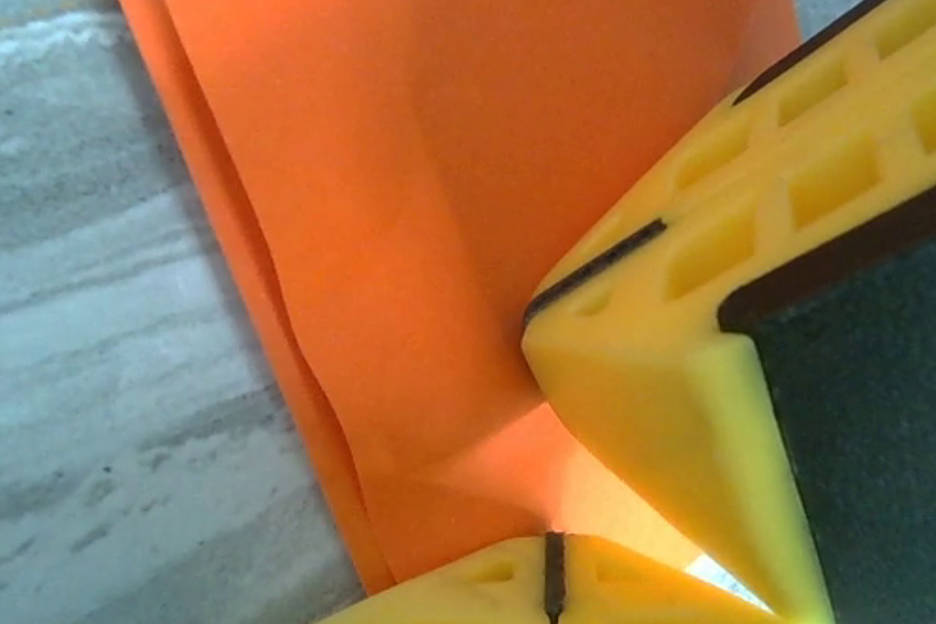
you're the gripper. is the orange paper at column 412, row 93 less than 10cm from your fingertips? Reply YES or NO. YES.
